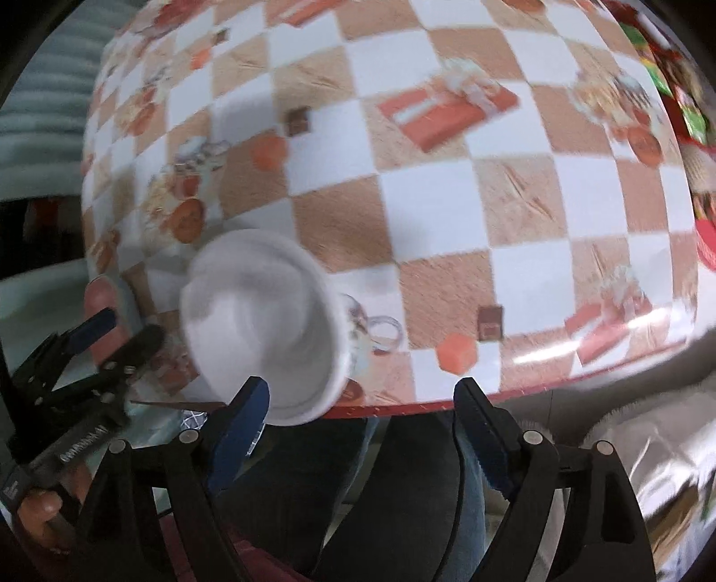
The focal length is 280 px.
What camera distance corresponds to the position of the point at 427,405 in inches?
7.84

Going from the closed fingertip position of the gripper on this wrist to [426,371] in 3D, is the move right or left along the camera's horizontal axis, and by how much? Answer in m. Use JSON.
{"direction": "right", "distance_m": 0.046}

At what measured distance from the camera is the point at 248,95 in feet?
0.568

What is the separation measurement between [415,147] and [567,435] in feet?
3.468

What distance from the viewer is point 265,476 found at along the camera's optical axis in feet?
0.922

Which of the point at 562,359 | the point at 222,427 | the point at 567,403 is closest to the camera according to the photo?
the point at 222,427

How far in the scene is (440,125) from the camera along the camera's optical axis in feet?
0.500

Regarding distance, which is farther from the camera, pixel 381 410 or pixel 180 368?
pixel 180 368

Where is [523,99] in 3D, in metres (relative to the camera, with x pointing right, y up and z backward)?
(0.117, 0.143, -0.132)

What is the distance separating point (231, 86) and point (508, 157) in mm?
241

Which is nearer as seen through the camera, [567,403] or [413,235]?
[413,235]

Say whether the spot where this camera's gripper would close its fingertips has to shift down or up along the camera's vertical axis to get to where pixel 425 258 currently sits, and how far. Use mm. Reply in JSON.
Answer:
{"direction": "up", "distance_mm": 63}

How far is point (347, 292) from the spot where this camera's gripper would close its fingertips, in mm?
76

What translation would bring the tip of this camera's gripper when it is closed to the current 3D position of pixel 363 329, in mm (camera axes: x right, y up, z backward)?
(1, 15, -66)

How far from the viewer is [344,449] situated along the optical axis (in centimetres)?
36.3

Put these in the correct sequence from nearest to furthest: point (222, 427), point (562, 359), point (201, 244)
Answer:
point (222, 427) < point (562, 359) < point (201, 244)

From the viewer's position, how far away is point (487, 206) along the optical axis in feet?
0.520

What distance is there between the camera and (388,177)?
0.169 meters

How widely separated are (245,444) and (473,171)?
0.629 feet

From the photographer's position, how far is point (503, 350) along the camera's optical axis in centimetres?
17.5

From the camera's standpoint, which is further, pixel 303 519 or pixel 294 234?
pixel 303 519

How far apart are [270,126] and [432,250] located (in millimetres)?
157

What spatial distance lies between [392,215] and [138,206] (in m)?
0.285

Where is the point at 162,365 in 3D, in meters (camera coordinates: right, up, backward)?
(-0.241, -0.081, -0.264)

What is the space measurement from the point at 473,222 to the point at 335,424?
1.168 feet

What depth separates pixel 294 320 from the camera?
0.200m

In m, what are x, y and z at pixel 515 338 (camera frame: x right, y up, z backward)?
(0.109, -0.028, -0.172)
